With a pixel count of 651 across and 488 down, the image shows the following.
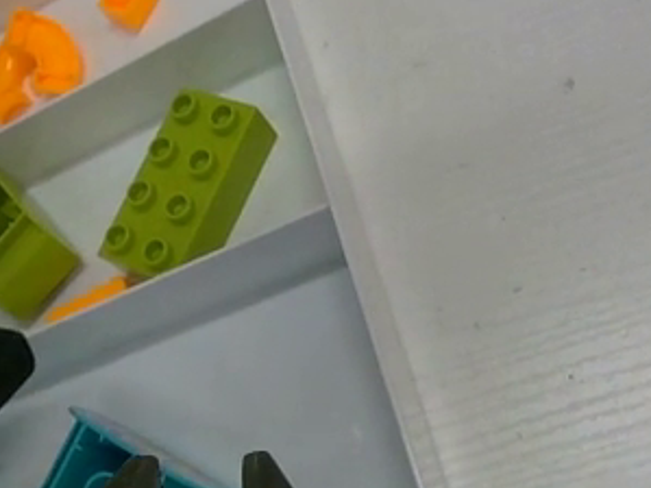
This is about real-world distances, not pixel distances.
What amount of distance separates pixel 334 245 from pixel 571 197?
0.069 metres

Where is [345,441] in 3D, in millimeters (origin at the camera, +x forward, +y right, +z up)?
(250, 6, -58)

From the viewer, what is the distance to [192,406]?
0.270 metres

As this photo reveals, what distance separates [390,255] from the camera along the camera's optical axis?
0.883 feet

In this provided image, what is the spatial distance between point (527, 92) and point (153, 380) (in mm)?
147

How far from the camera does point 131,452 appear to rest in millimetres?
227

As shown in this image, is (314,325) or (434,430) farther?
(314,325)

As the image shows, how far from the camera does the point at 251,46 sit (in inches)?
11.79

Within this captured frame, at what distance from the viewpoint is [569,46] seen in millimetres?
277

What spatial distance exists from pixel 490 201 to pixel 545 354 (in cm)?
4.9

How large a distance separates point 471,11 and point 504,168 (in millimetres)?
57

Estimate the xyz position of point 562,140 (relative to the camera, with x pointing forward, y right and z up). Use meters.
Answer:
(0.266, 0.068, 0.029)

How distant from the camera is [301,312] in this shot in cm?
27.0

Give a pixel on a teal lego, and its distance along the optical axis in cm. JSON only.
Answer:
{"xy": [79, 465], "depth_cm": 23.1}

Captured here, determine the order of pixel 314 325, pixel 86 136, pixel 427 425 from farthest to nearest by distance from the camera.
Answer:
pixel 86 136, pixel 314 325, pixel 427 425

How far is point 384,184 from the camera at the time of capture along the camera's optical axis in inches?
11.01

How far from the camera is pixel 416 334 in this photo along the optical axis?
0.844 ft

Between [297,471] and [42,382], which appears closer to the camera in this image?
[297,471]
